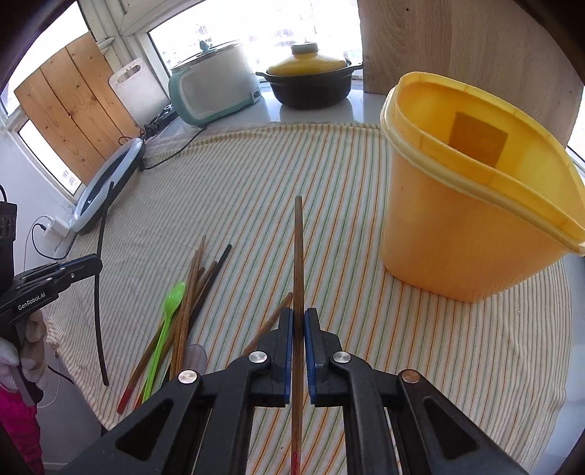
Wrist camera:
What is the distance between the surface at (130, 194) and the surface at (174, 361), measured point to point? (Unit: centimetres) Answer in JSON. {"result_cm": 32.9}
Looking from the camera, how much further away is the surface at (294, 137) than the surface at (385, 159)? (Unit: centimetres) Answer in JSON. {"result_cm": 4.9}
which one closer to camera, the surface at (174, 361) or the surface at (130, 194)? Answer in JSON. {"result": "surface at (174, 361)"}
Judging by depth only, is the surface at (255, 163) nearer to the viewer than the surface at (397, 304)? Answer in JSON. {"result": false}
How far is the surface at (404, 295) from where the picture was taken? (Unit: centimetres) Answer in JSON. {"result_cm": 17.6}
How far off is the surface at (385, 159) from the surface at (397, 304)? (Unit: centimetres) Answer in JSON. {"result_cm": 18.3}
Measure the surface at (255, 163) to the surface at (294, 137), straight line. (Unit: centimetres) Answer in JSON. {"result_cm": 7.2}
